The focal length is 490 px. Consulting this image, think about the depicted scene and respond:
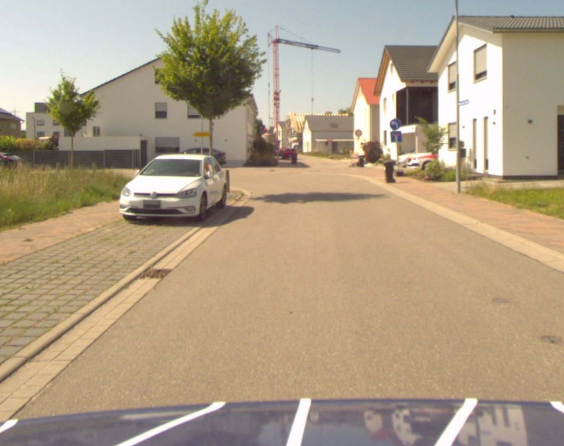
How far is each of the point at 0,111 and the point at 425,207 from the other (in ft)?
266

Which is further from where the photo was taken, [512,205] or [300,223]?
[512,205]

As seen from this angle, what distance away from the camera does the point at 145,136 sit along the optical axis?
40.2m

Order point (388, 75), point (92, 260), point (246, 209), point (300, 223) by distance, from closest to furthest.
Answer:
1. point (92, 260)
2. point (300, 223)
3. point (246, 209)
4. point (388, 75)

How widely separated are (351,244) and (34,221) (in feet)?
23.2

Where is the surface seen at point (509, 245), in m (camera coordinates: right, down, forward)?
(3.76, 0.36, 8.01)

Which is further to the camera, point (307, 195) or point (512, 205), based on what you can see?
point (307, 195)

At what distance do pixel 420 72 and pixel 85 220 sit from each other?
1159 inches

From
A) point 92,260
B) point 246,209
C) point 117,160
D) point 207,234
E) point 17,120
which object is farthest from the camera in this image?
point 17,120

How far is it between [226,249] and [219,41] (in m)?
8.95

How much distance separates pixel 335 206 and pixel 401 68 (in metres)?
24.7

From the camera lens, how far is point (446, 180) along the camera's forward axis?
19.9 metres

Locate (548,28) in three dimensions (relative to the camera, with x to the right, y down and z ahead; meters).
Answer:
(10.18, -7.34, 17.33)

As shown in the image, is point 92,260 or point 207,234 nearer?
point 92,260

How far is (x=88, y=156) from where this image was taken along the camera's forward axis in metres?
35.9

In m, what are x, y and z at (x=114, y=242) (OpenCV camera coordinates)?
(-3.06, 0.31, 9.30)

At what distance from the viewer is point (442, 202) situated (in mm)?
14078

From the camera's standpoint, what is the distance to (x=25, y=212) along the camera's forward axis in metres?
10.9

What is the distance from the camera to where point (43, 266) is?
742 centimetres

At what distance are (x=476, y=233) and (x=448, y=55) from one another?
18.4m

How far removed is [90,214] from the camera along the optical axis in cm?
1298

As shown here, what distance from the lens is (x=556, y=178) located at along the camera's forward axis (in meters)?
18.1

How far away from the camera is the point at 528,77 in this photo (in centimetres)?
1757
